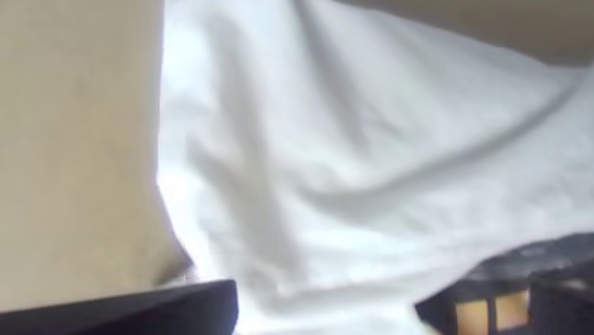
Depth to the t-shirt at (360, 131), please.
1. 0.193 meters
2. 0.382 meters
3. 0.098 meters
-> 1
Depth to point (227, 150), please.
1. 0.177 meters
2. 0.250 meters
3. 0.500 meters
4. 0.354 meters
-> 1
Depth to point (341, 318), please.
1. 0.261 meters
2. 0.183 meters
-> 2
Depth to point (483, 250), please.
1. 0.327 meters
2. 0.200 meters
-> 2
